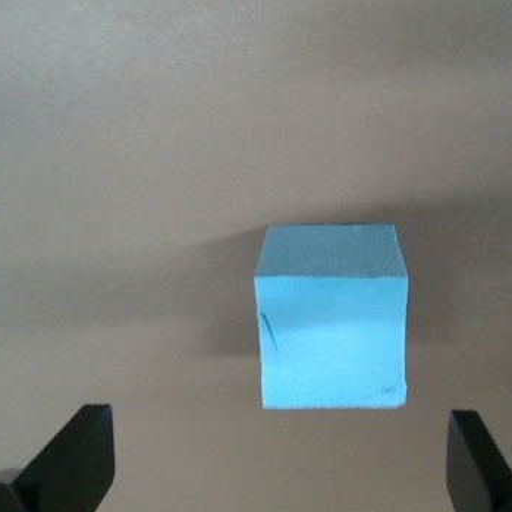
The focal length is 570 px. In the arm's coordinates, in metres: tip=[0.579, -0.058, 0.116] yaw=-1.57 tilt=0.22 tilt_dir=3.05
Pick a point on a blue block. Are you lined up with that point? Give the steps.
Blue block: at (330, 280)
Where the gripper would land: (292, 347)
Gap right in the image ≈ 0.015 m
Gap up in the image ≈ 0.027 m
Image right, in the arm's axes = (cos(yaw), sin(yaw)) = (cos(-1.57), sin(-1.57)) = (0.001, -1.000)
Image up, in the arm's axes = (-sin(yaw), cos(yaw)) = (1.000, 0.001)
Move = gap right · image right + gap up · image up = 0.015 · (0.001, -1.000) + 0.027 · (1.000, 0.001) = (0.027, -0.015) m
Target = tip + move = (0.579, -0.058) + (0.027, -0.015) = (0.606, -0.073) m
Length of the move = √(0.027² + (-0.015)²) = 0.031 m
Lined up (within 0.02 m)? 0.031 ≥ 0.02, so no
